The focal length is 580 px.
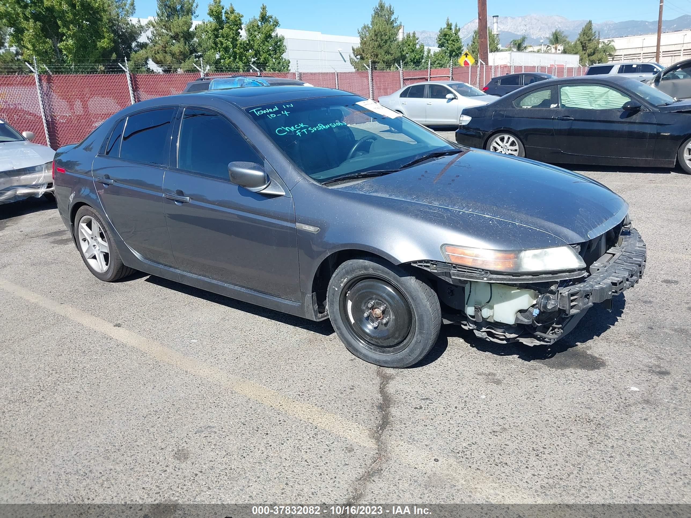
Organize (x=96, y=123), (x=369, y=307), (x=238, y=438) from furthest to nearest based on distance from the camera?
1. (x=96, y=123)
2. (x=369, y=307)
3. (x=238, y=438)

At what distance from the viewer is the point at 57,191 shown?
576 cm

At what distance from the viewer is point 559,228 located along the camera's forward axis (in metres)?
3.24

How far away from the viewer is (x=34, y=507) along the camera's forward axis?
2631mm

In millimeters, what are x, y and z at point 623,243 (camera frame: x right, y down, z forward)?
(1807, -104, 3797)

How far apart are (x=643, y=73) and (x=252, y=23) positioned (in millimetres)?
24276

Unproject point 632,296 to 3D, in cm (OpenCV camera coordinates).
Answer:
(217, 29, 443)

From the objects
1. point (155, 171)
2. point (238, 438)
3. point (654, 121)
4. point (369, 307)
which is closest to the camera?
point (238, 438)

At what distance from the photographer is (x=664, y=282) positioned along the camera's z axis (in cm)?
465

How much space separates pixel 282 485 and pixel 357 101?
310cm

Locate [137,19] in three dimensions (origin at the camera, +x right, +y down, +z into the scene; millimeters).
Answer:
(-16496, -18984, 46375)

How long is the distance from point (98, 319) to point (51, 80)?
12293 millimetres

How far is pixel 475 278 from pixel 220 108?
7.40 feet

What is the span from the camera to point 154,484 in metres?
2.71

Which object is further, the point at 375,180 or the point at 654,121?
the point at 654,121

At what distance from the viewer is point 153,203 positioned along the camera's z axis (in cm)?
452

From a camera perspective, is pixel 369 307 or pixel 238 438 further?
pixel 369 307

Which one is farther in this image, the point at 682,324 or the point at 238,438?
the point at 682,324

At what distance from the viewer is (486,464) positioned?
2.70 meters

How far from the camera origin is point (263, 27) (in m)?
37.7

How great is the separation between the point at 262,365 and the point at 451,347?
1.24m

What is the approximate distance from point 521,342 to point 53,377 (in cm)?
299

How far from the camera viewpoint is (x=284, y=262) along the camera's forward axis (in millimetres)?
3814
